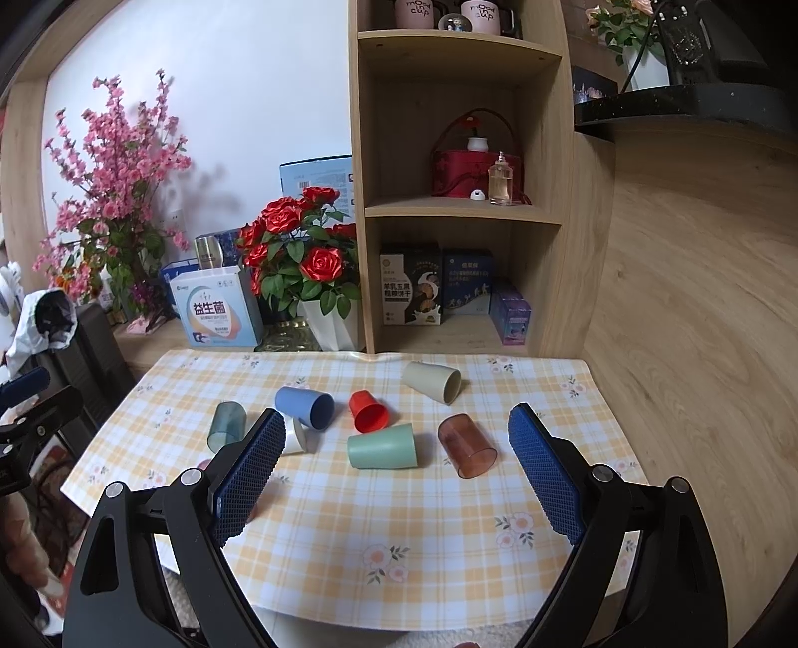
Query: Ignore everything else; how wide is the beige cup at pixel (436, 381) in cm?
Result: 6.3 centimetres.
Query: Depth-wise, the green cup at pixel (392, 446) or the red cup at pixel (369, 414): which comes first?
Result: The green cup.
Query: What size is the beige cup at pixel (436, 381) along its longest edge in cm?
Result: 12.2 centimetres.
